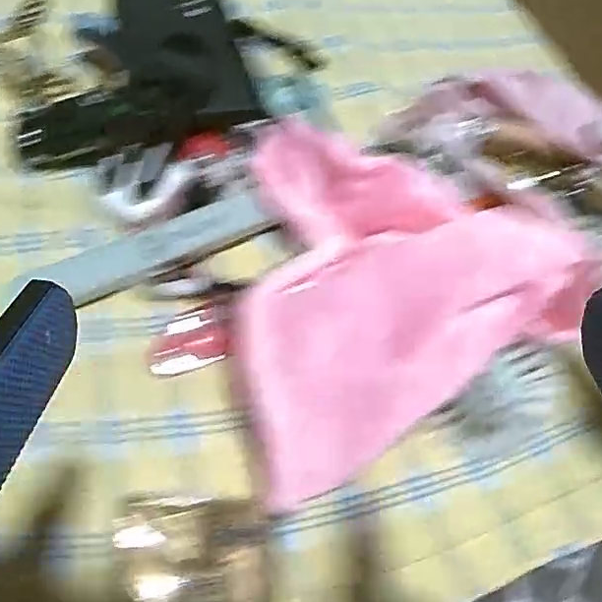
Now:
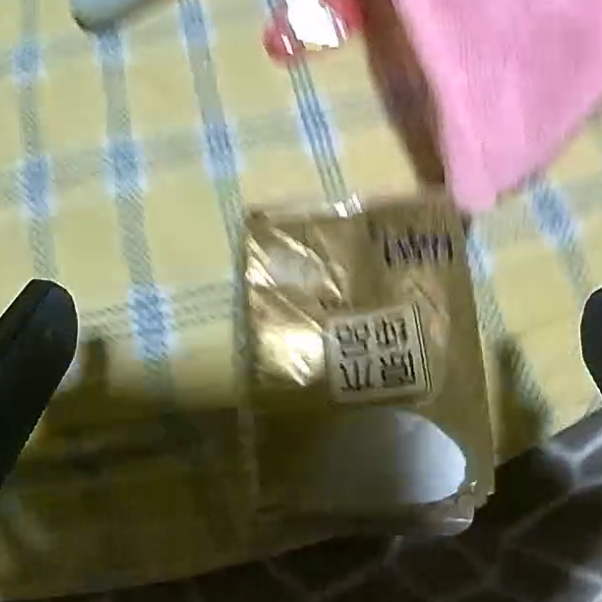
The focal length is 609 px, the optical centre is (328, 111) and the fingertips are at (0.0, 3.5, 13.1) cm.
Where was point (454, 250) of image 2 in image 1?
[261, 542]
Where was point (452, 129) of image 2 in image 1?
[274, 455]
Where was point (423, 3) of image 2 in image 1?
[263, 360]
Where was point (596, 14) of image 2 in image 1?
[397, 380]
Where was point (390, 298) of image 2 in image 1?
[215, 566]
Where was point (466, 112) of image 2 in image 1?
[287, 444]
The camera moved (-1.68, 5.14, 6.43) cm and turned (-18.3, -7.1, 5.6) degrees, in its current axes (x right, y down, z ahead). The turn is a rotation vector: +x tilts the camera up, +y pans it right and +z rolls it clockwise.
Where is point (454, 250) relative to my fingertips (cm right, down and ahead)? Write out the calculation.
In image 1: (261, 542)
Lens distortion: too large to triangulate
Depth by eye ≈ 13.9 cm
Right of the camera ≈ 3.0 cm
Down from the camera ≈ 3.3 cm
From the fingertips = (right, down, depth) - fingertips = (3.0, 3.3, 13.9) - (0.0, 3.5, 13.1) = (3.0, -0.2, 0.8) cm
Would closing now pinch that exact spot? maybe
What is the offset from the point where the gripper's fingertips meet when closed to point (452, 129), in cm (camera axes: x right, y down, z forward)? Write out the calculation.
In image 1: (274, 455)
Lens distortion: too large to triangulate
Depth by eye ≈ 15.0 cm
Right of the camera = (x - centre x) × depth / focal length = (452 - 328) × 15.0 / 609 = 3.1 cm
Down from the camera = (y - centre y) × depth / focal length = (129 - 111) × 15.0 / 609 = 0.4 cm
From the fingertips = (right, down, depth) - fingertips = (3.1, 0.4, 15.0) - (0.0, 3.5, 13.1) = (3.1, -3.1, 1.9) cm
Would closing now pinch that exact spot? no
